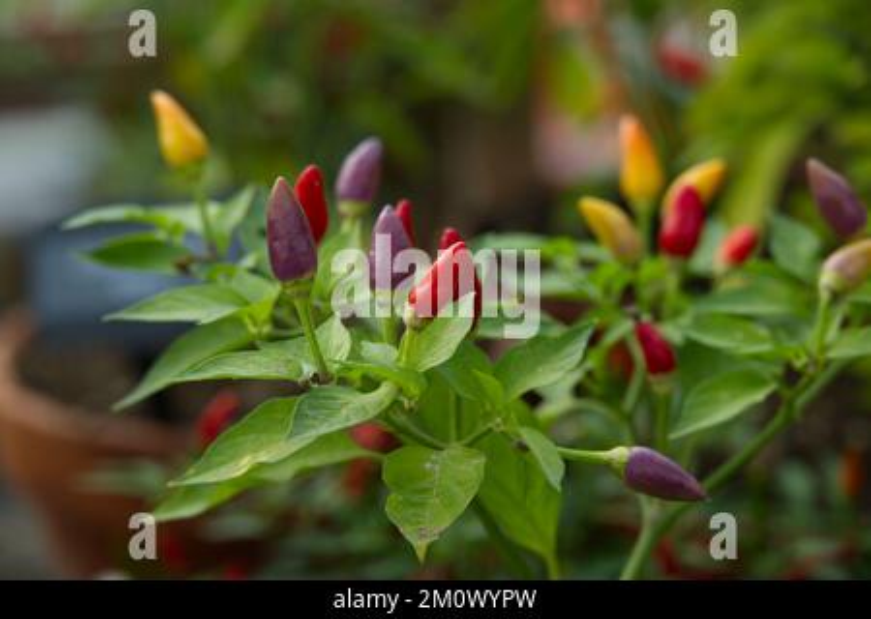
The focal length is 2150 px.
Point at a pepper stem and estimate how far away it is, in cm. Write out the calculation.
Position in the image: (204, 209)
Edges: (196, 167), (211, 256)
Span in pixels = √((211 - 196)² + (256 - 167)²) = 90 px
Real span ≈ 2.5 cm
Distance = focal length · real span / span in pixels = 2150 · 2.5 / 90 = 59.7 cm
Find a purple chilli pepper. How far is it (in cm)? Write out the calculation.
Position in the image: (289, 236)
Edges: (279, 176), (297, 279)
Span in pixels = √((297 - 279)² + (279 - 176)²) = 105 px
Real span ≈ 2.4 cm
Distance = focal length · real span / span in pixels = 2150 · 2.4 / 105 = 49.1 cm
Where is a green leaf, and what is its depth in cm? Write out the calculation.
Position in the image: (256, 476)
Edges: (155, 513), (359, 445)
Span in pixels = √((359 - 155)² + (513 - 445)²) = 215 px
Real span ≈ 5.4 cm
Distance = focal length · real span / span in pixels = 2150 · 5.4 / 215 = 54.0 cm
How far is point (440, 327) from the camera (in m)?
0.49
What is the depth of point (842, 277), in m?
0.54
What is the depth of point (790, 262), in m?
0.58
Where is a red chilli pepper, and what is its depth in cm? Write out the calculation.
Position in the image: (444, 285)
Edges: (409, 324), (471, 254)
Span in pixels = √((471 - 409)² + (324 - 254)²) = 94 px
Real span ≈ 2.1 cm
Distance = focal length · real span / span in pixels = 2150 · 2.1 / 94 = 48.0 cm
